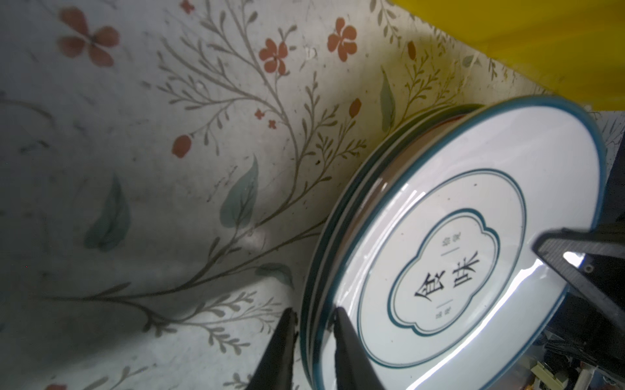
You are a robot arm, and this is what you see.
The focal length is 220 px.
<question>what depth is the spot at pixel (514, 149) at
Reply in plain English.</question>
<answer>0.112 metres, roughly.</answer>
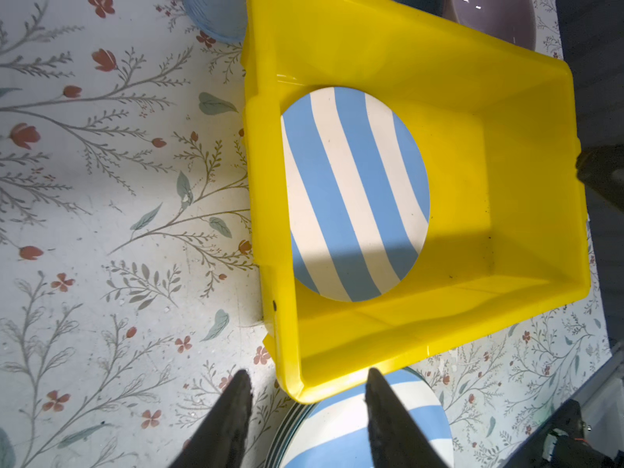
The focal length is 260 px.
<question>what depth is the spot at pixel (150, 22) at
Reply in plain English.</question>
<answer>0.209 metres, roughly.</answer>
